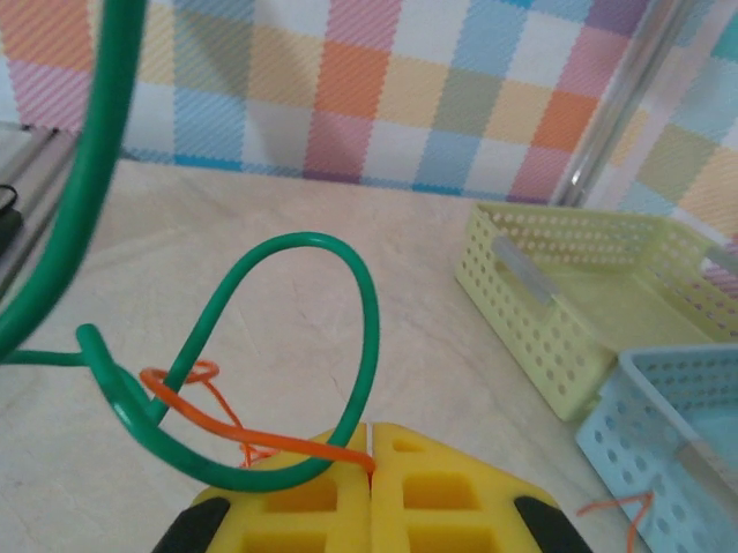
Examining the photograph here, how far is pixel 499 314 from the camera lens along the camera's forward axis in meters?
0.40

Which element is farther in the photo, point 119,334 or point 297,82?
point 297,82

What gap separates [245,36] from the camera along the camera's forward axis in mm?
536

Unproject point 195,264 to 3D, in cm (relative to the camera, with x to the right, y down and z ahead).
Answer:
(-15.3, -1.0, 39.8)

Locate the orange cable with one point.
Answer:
(231, 433)

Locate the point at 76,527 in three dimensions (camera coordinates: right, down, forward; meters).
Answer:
(-0.140, 0.120, 0.213)

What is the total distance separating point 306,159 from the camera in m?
0.65

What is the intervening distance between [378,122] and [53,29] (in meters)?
0.39

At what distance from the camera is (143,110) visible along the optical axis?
0.56m

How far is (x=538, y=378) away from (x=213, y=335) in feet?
0.83

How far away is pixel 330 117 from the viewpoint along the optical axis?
0.62 metres

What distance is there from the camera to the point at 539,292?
33.9 centimetres

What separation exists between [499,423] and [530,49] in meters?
0.53

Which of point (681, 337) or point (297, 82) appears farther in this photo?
point (297, 82)

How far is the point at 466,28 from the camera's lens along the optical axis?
59.1 centimetres

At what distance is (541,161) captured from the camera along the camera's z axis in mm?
745

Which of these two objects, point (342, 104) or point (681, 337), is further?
point (342, 104)

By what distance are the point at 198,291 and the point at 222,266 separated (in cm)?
4.3
